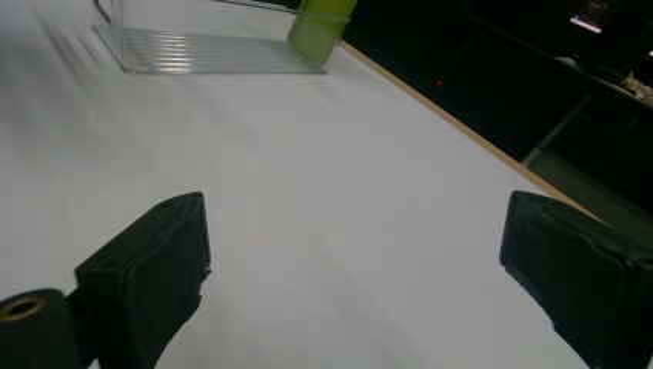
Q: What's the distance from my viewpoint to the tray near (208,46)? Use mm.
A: Close to 376 mm.
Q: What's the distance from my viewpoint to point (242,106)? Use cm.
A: I'd say 31.1 cm.
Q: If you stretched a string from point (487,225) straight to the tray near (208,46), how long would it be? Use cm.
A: They're about 34.7 cm apart.
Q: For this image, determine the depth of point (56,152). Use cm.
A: Depth: 19.6 cm.
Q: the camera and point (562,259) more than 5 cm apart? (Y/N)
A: Y
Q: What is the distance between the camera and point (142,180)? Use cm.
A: That's 20.4 cm.
